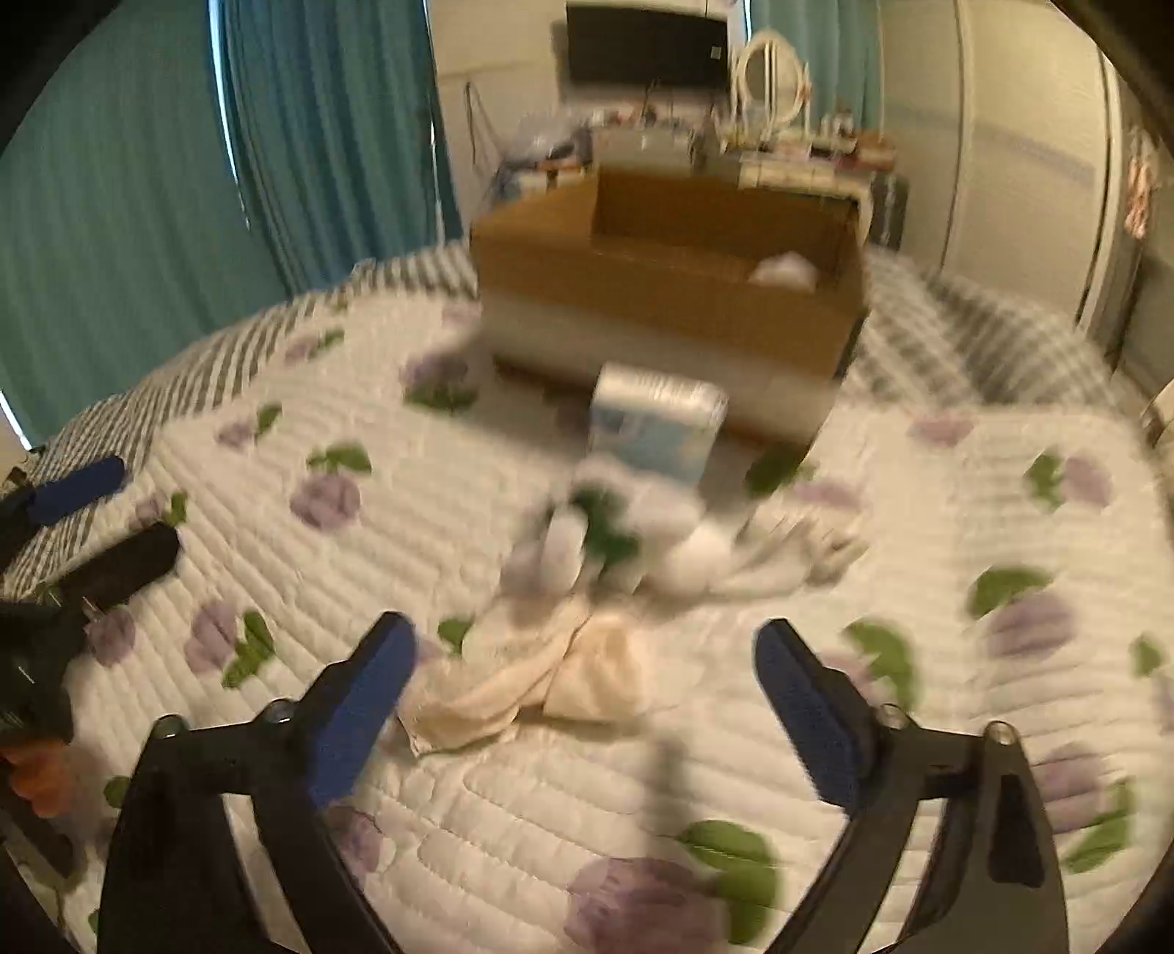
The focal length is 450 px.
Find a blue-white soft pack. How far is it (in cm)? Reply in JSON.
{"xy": [654, 430], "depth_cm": 17.7}
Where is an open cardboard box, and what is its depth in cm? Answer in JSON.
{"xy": [668, 279], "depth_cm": 19.3}
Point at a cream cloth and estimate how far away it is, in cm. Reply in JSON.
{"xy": [544, 683], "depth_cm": 13.9}
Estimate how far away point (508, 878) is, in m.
0.102
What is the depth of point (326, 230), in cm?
155.4
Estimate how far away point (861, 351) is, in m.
0.308
